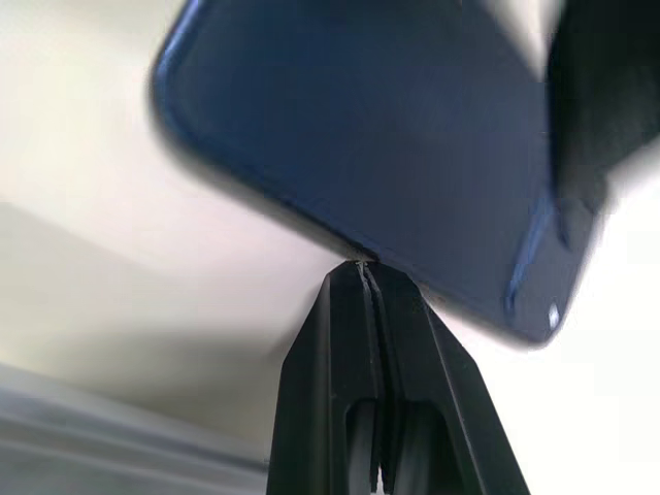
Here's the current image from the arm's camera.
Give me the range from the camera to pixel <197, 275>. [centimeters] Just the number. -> 8.4
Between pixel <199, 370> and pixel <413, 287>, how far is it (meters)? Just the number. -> 0.047
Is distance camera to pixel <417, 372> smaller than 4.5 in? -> Yes
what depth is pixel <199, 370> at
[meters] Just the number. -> 0.085
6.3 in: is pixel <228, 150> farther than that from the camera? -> No
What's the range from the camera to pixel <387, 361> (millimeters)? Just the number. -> 63
